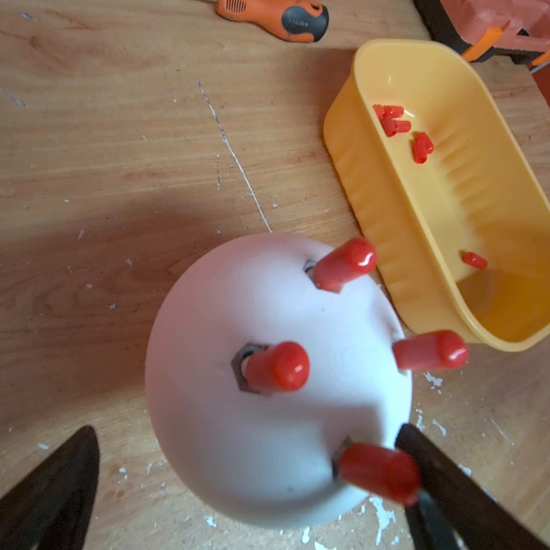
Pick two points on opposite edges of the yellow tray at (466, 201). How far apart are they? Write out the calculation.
True size ~ 23.7 cm
Opposite edges: (361, 47), (522, 350)
Apparent size = sqrt((522 - 361)**2 + (350 - 47)**2) = 343 px
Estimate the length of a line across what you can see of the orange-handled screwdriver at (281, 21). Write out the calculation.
True size ~ 8.8 cm
Opposite edges: (236, 21), (328, 21)
Apparent size = 328 - 236 = 92 px
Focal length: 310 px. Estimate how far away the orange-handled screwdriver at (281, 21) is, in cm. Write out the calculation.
Depth = focal length * true size / apparent size = 310 * 8.8 / 92 = 29.7 cm
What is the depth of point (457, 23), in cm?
38.5
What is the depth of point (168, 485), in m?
0.17
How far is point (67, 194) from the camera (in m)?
0.20
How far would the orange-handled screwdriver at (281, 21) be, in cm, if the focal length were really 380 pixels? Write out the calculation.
Depth = focal length * true size / apparent size = 380 * 8.8 / 92 = 36.3 cm
